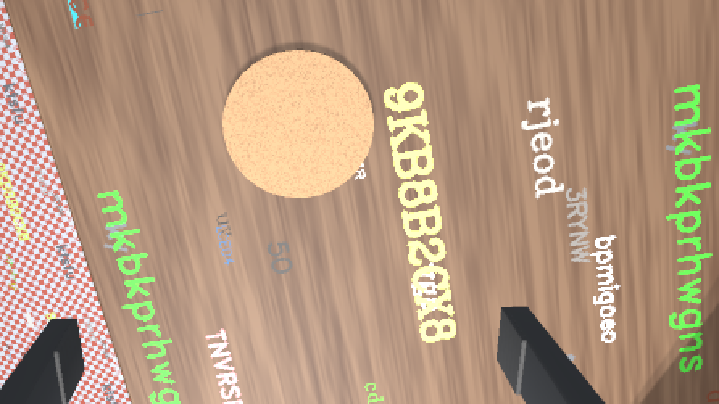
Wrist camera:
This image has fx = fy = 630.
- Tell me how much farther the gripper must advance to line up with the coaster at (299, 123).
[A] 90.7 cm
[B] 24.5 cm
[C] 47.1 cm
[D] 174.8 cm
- [B]
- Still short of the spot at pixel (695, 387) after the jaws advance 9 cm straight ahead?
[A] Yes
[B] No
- [A]
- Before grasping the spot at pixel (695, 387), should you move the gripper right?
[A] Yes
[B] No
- [A]
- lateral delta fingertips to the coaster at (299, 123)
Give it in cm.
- right: 0.9 cm
